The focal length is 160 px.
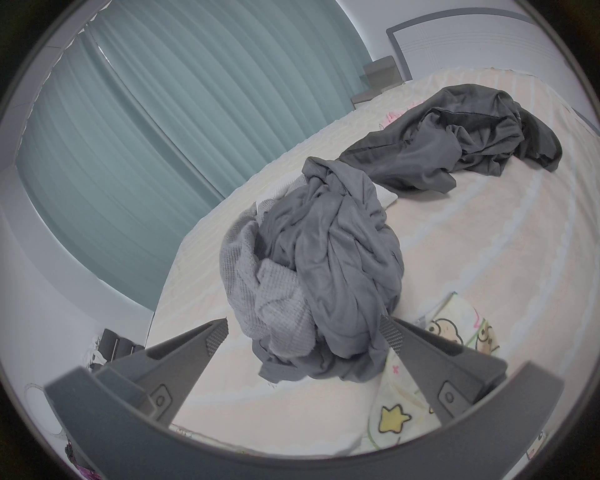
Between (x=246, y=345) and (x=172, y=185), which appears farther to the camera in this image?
(x=172, y=185)

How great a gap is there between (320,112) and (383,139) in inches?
44.94

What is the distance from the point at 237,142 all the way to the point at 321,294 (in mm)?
1189

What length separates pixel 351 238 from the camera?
0.414 feet

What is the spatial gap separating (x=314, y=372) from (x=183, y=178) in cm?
131.9

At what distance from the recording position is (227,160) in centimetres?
100.5

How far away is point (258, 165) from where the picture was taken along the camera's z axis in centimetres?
109.2

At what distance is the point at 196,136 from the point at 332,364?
1299 millimetres

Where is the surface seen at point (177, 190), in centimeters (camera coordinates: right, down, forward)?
(-90.2, -36.6, 99.3)

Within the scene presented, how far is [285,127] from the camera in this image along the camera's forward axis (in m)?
1.01

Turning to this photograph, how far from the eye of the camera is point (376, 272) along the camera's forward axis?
4.73 inches

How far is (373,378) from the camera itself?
0.11m

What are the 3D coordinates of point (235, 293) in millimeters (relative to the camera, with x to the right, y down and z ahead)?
(-75, 62, 176)

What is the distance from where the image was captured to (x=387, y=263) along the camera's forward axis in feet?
0.39

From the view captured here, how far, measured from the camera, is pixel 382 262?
119 millimetres

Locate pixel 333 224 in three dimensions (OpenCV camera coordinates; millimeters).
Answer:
(29, -13, 133)

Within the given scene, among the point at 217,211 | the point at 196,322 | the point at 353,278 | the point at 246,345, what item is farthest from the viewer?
the point at 217,211

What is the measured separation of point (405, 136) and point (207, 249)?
24.43 inches

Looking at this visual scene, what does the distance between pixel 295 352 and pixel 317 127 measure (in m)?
1.36

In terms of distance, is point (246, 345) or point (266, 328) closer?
point (266, 328)

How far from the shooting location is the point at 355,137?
45.1 centimetres

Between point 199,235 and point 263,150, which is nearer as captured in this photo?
point 199,235

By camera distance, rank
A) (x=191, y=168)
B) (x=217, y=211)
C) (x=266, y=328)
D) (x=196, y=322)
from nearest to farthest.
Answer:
(x=266, y=328)
(x=196, y=322)
(x=217, y=211)
(x=191, y=168)
